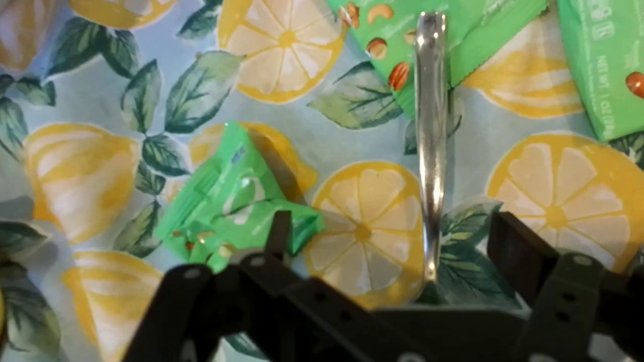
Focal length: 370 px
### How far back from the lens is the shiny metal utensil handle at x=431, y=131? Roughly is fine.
About 19cm from the camera.

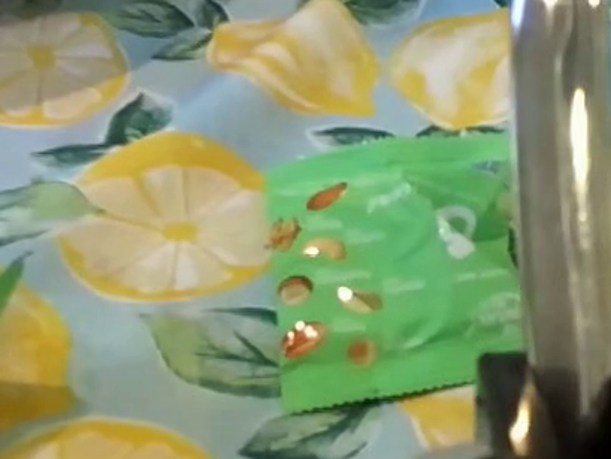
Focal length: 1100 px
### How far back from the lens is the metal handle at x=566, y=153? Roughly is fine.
About 16cm from the camera.

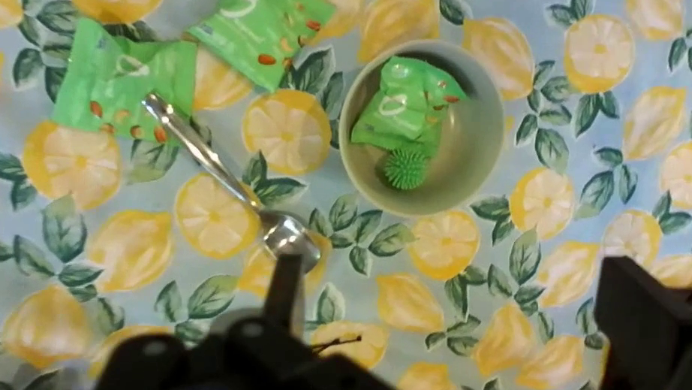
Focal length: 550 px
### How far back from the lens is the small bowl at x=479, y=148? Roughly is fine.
About 49cm from the camera.

